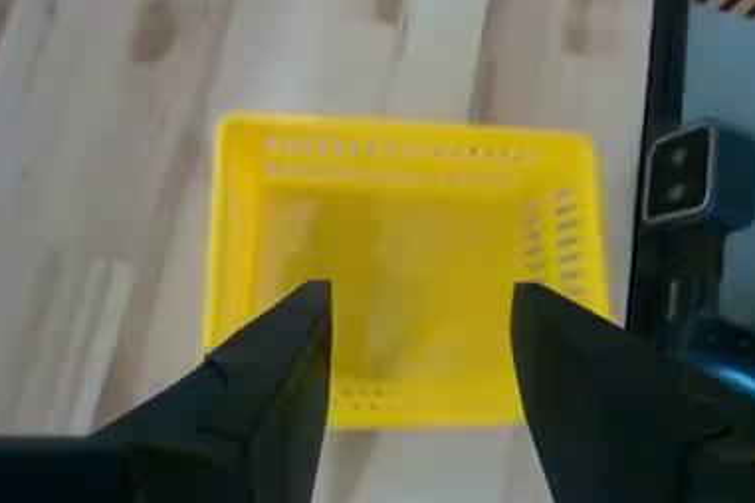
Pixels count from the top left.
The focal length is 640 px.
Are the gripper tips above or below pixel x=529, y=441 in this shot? Above
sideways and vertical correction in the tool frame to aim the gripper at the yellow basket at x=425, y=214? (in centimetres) Right 1.3 cm; down 5.4 cm
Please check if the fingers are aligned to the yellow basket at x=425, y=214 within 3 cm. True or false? False
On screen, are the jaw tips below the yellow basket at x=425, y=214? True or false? True
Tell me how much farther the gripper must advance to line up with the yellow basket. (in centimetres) Approx. 18.7 cm
